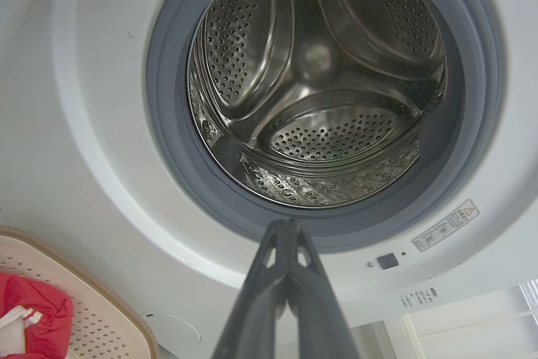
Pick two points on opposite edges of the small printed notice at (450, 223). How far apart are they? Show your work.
True span ~ 8.3 cm
Endpoints: (418, 247), (475, 206)
Span in pixels = sqrt((475 - 418)**2 + (247 - 206)**2) = 70 px
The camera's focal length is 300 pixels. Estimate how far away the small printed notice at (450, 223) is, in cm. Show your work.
Distance = focal length * true span / span in pixels = 300 * 8.3 / 70 = 35.6 cm
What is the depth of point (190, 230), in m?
0.406
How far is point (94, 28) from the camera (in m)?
0.271
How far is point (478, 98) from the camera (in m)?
0.273
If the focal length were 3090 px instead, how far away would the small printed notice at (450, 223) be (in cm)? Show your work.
Distance = focal length * true span / span in pixels = 3090 * 8.3 / 70 = 366.4 cm
